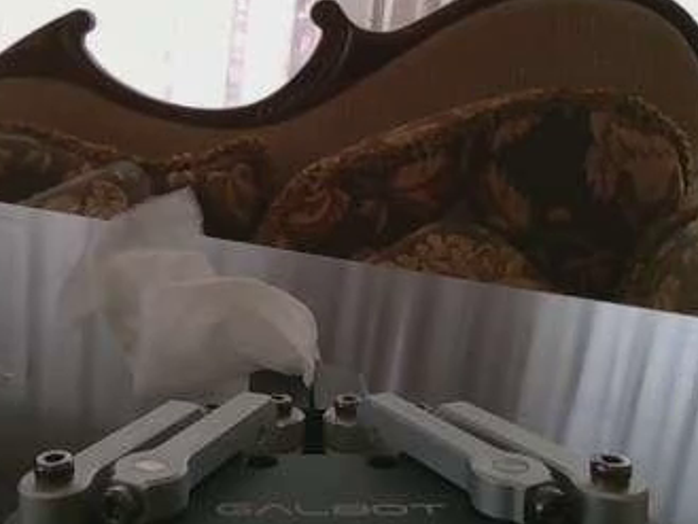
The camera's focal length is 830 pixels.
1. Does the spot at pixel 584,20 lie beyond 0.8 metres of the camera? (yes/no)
Yes
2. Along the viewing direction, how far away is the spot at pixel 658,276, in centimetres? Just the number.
134.2
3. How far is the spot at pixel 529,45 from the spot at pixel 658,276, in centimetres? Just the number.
53.0
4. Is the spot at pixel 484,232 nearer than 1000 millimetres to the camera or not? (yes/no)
No
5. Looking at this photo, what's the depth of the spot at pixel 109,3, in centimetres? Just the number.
226.9
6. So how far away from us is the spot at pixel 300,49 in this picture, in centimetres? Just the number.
224.2
